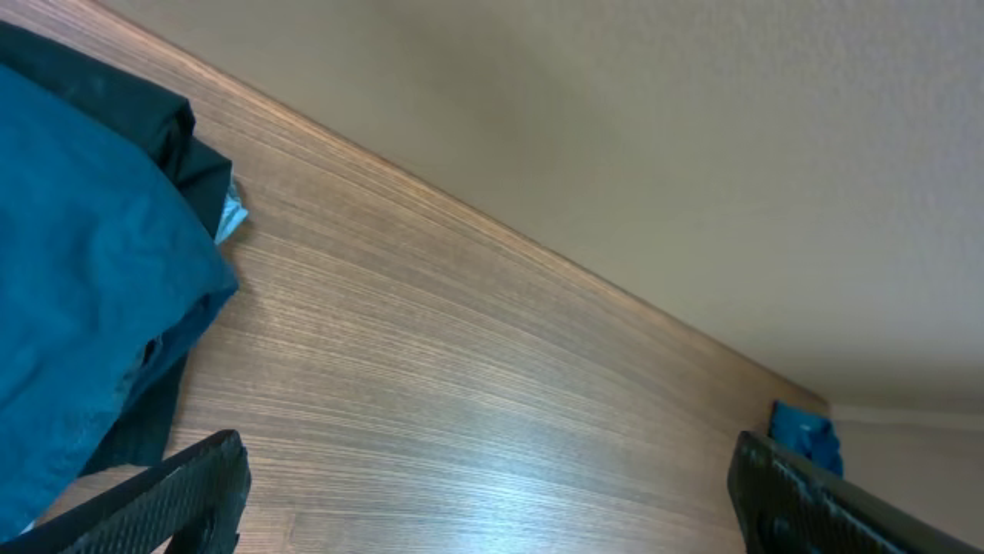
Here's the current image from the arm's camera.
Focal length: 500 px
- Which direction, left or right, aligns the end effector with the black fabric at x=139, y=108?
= left
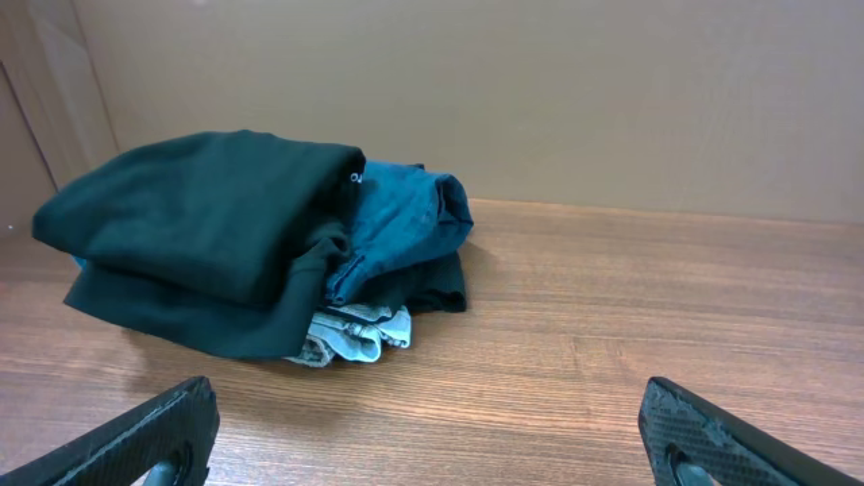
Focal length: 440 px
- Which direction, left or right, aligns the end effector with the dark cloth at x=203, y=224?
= left
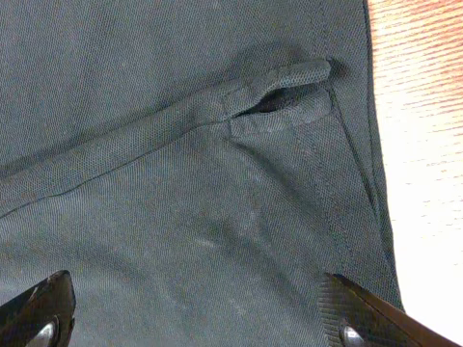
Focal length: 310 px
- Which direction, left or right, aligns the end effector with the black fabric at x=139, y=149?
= left
